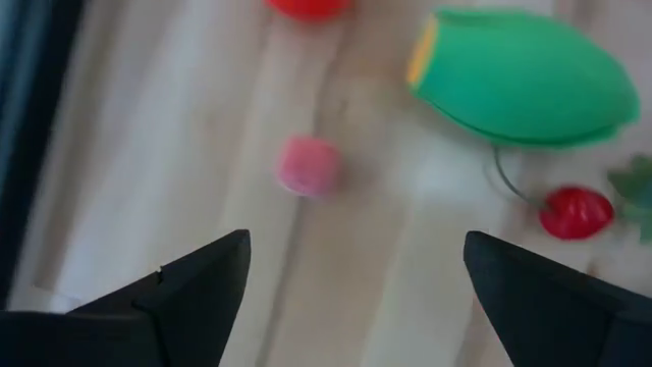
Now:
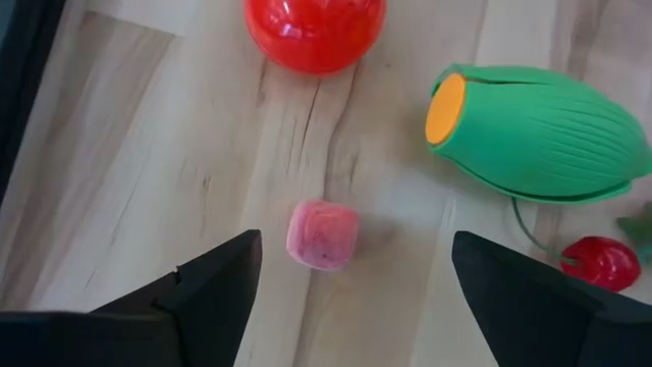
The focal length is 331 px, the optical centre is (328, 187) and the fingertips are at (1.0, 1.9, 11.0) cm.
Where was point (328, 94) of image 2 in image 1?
[322, 38]
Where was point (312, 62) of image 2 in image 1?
[308, 8]
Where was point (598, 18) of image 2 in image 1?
out of view
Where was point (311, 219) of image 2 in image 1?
[297, 155]
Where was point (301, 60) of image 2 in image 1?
[298, 6]
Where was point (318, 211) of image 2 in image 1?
[303, 148]
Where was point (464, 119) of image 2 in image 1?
[436, 62]
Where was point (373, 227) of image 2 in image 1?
[357, 167]
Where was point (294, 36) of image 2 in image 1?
out of view
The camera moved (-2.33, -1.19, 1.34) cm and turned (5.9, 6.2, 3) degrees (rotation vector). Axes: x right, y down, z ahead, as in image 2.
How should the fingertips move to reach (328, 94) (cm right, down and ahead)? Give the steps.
In image 1: (322, 38)
Lens distortion: small
Without the rotation = (322, 38) rotated by (-5.9, -6.2, -3) degrees = (280, 78)
Parallax in x = 280 - 328 = -48 px
Pixels from centre = 280 - 328 = -48 px
Depth = (focal length × move right - pixels from centre × move ahead) / parallax = (331 × (-2.33) - (-48) × 1.34) / (-48) = (-771.23 - (-64.32)) / (-48) = -706.91 / (-48) = 14.7 cm
Right of the camera = (x - centre x) × depth / focal length = (328 - 328) × 14.7 / 331 = 0.0 cm
Down from the camera = (y - centre y) × depth / focal length = (94 - 187) × 14.7 / 331 = -4.1 cm
From the fingertips = (right, down, depth) - fingertips = (0.0, -4.1, 14.7) - (1.0, 1.9, 11.0) = (-1.0, -6.0, 3.7) cm
Between the fingers? no
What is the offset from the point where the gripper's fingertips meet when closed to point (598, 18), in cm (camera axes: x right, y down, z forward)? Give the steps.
In image 1: out of view, so can't triangulate
Estimated depth ≈ 16.5 cm
Right of the camera ≈ 13.6 cm
Down from the camera ≈ -8.5 cm
From the fingertips = (right, down, depth) - fingertips = (13.6, -8.5, 16.5) - (1.0, 1.9, 11.0) = (12.6, -10.4, 5.5) cm
Between the fingers? no
